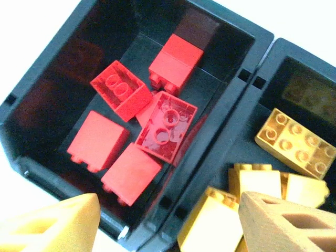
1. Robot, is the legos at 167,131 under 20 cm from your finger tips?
Yes
